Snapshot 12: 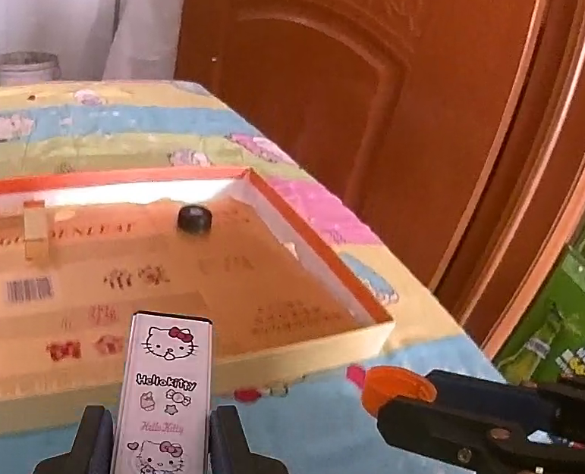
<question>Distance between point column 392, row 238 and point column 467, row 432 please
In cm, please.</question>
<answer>Roughly 71.6 cm in a straight line.</answer>
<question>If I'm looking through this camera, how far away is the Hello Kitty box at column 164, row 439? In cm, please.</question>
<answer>10.8 cm from the camera.</answer>
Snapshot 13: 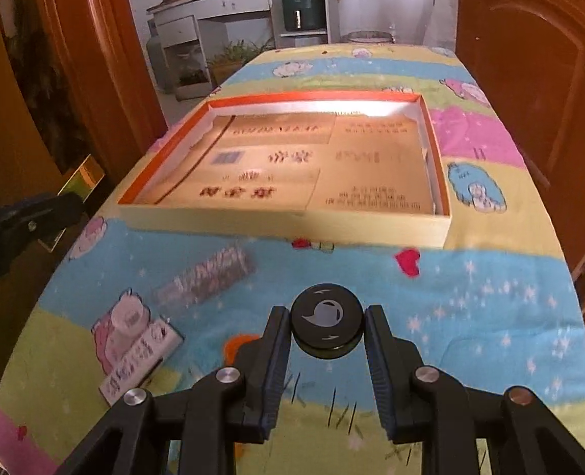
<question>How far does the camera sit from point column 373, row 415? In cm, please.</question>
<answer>About 15.2 cm.</answer>
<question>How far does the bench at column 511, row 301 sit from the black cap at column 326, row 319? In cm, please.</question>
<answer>That's roughly 15.3 cm.</answer>
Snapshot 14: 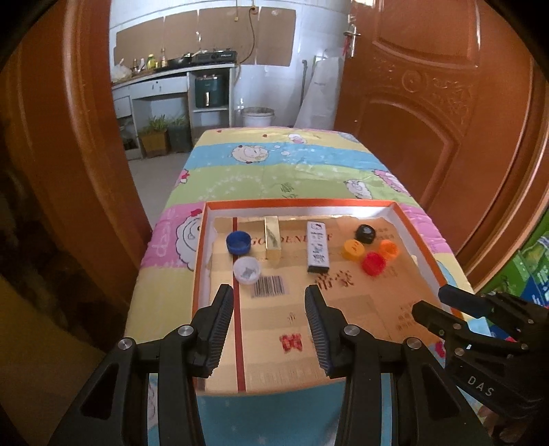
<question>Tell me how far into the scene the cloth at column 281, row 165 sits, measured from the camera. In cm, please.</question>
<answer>About 42.2 cm from the camera.</answer>
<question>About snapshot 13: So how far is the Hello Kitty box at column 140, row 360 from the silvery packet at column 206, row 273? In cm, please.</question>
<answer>Looks like 8.1 cm.</answer>
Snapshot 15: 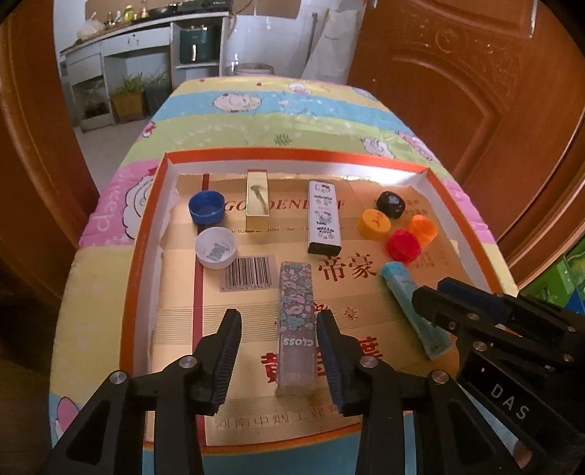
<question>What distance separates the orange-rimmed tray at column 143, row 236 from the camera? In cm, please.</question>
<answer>14.2 cm or so.</answer>
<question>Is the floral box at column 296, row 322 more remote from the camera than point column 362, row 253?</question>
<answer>No</answer>
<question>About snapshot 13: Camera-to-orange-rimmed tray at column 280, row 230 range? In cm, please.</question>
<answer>Approximately 24.6 cm.</answer>
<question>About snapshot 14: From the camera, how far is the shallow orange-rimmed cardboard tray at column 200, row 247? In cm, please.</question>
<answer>About 22.5 cm.</answer>
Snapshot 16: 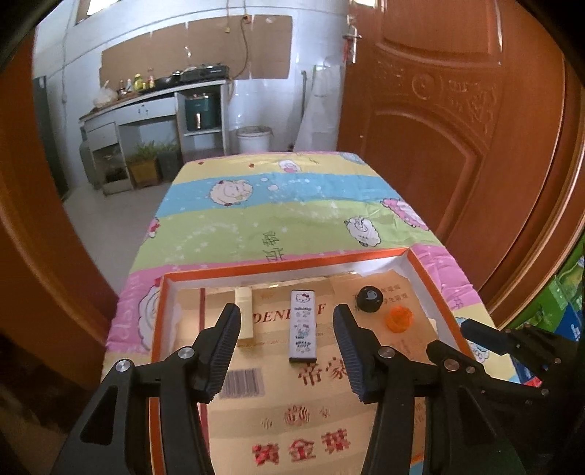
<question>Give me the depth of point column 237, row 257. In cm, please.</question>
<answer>Around 28.6 cm.</answer>
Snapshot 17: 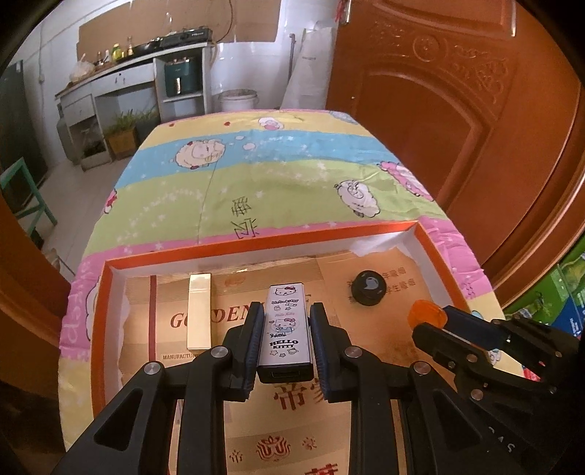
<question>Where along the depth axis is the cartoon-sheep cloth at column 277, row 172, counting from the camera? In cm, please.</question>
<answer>The depth is 28.9 cm.</answer>
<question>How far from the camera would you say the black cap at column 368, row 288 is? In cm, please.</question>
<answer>Approximately 17.5 cm.</answer>
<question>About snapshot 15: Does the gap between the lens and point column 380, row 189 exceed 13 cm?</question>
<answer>Yes</answer>
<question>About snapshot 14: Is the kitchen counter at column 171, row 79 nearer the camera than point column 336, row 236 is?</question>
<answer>No</answer>
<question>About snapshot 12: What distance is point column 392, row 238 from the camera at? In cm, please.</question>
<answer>Approximately 83.9 cm.</answer>
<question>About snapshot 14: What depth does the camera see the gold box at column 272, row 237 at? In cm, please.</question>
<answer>It's 25.2 cm away.</answer>
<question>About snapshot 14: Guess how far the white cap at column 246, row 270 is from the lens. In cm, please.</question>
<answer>Depth: 22.6 cm.</answer>
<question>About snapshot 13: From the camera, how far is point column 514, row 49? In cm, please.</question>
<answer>That's 54.7 cm.</answer>
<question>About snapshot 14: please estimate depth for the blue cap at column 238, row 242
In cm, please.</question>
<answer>25.3 cm.</answer>
